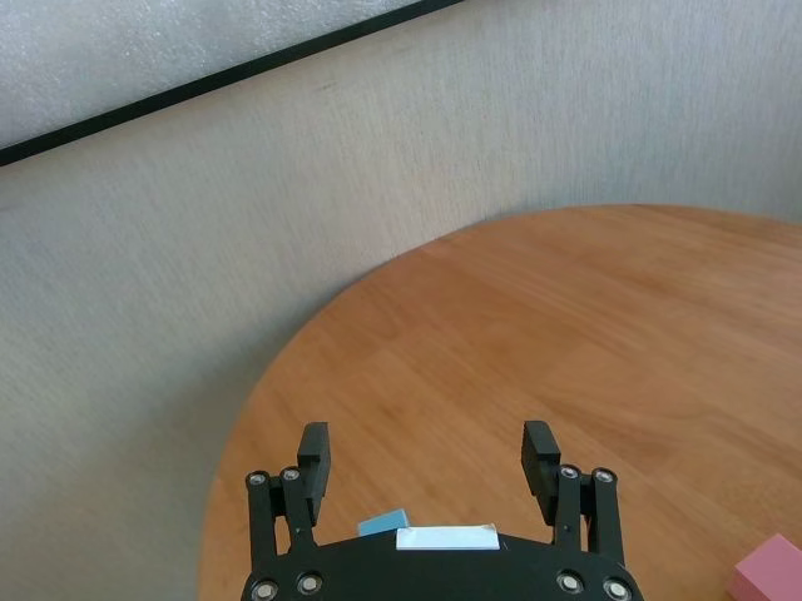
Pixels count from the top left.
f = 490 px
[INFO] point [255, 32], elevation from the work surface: 0.266 metres
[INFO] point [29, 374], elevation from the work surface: 0.049 metres
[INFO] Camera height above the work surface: 0.316 metres
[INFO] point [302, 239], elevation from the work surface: 0.068 metres
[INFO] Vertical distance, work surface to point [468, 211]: 0.017 metres
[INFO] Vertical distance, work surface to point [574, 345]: 0.000 metres
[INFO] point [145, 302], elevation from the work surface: 0.073 metres
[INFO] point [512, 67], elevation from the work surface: 0.157 metres
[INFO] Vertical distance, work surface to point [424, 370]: 0.000 metres
